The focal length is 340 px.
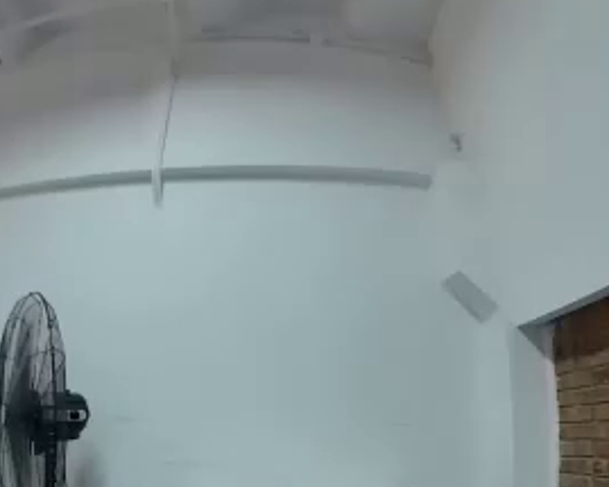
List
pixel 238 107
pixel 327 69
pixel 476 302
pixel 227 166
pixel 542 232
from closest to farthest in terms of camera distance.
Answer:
pixel 542 232, pixel 476 302, pixel 227 166, pixel 238 107, pixel 327 69

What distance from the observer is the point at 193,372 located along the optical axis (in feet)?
3.625

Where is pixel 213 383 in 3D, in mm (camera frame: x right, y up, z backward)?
(-310, -484, -1095)

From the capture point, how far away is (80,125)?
154.7 cm

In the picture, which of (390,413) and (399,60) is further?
(399,60)

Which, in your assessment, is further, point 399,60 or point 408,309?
point 399,60

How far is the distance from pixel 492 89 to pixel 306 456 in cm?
161.9

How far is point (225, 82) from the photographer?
1723mm

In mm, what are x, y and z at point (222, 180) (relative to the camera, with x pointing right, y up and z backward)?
(-348, 286, -1506)

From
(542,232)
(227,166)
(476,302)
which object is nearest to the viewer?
(542,232)

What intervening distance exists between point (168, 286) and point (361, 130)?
110.7 cm

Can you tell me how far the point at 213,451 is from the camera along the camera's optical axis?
0.982 metres

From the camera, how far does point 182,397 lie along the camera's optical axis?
1.058 m

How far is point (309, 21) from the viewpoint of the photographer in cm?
188.1

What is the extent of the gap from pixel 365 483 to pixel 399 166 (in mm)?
1287

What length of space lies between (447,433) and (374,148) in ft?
3.978

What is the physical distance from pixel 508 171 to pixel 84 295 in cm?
172.8

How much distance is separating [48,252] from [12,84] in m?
1.357

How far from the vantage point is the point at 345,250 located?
1.405 meters

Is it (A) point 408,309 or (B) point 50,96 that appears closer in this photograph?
(A) point 408,309

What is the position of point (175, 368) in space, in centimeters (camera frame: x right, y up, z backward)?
(-45.7, -43.4, -110.4)

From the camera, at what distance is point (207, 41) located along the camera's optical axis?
6.169 ft

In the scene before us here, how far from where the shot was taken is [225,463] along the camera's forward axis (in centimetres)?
96.8
